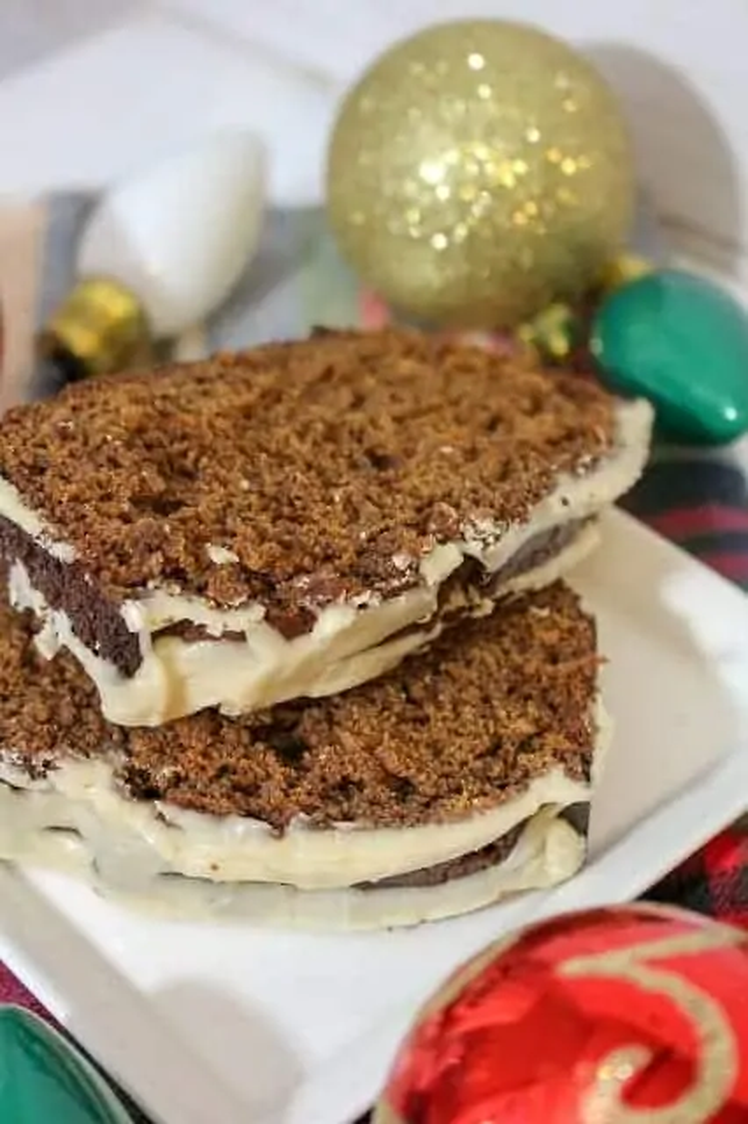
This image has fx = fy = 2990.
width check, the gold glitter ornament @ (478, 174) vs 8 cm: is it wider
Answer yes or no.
no
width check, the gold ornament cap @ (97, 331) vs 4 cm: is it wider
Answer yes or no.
no
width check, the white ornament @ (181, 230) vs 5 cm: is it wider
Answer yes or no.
no
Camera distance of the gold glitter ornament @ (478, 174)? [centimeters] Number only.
57.7
